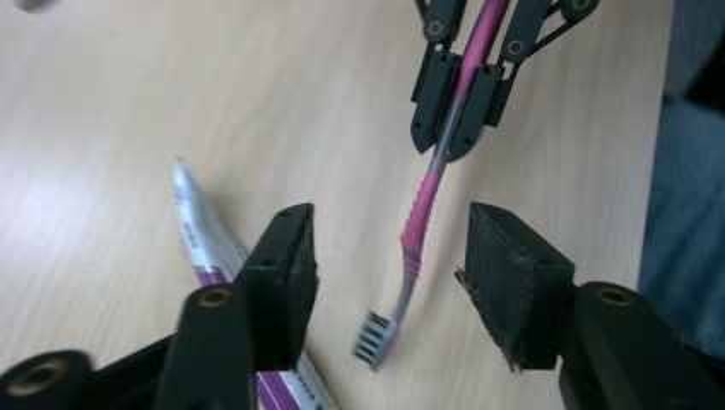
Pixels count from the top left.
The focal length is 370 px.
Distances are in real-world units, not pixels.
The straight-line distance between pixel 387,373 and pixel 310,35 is 23.6 centimetres.
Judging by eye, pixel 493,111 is 14.6 centimetres from the camera.
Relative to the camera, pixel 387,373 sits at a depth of 20.3 centimetres.
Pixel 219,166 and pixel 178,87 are 8.0 centimetres apart.
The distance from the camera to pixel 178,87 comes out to 28.4 centimetres.
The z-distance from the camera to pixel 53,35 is 32.7 centimetres.
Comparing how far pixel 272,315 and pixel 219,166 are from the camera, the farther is pixel 219,166.
